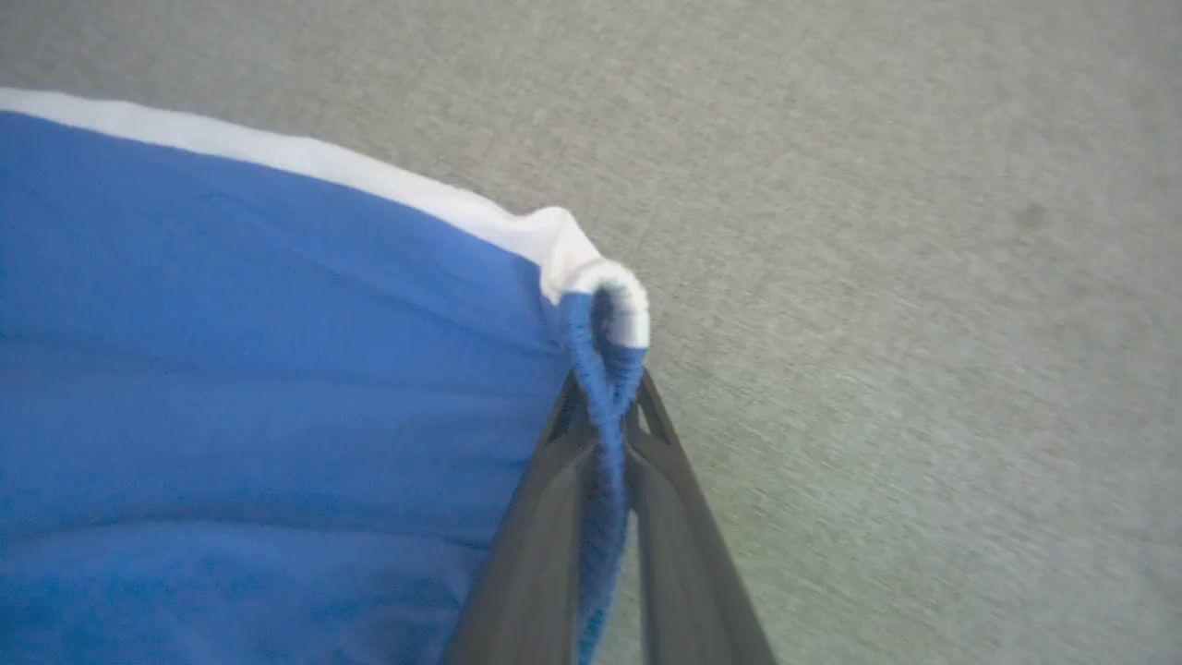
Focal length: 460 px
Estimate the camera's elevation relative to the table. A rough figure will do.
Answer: Around 0.12m.
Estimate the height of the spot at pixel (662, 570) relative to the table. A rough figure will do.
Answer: Around 0.05m.
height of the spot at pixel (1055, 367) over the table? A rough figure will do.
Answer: Around 0.00m.
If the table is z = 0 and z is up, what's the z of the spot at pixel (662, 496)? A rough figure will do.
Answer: Around 0.05m.
